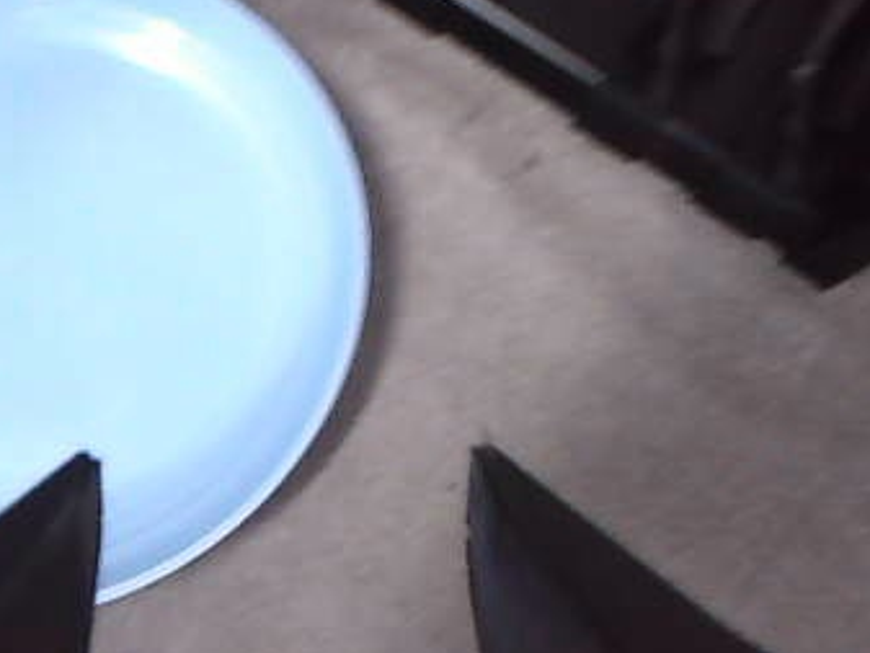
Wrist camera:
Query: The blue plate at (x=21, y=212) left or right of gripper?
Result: Left.
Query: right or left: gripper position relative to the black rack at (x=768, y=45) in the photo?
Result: Left.
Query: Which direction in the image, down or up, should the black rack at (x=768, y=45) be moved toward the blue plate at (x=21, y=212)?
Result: Down.
